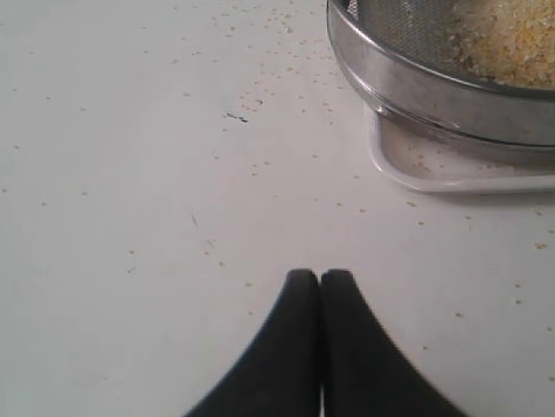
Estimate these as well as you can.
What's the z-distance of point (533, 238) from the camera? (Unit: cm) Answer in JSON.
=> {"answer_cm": 24.8}
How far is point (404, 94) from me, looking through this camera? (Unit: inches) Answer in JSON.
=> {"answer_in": 10.2}
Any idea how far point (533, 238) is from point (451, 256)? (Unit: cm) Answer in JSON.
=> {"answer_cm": 3.7}
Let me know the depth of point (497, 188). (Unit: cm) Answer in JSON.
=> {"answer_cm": 25.7}
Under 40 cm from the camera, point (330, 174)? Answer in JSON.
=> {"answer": true}
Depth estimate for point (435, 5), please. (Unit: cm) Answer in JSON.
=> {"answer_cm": 33.9}
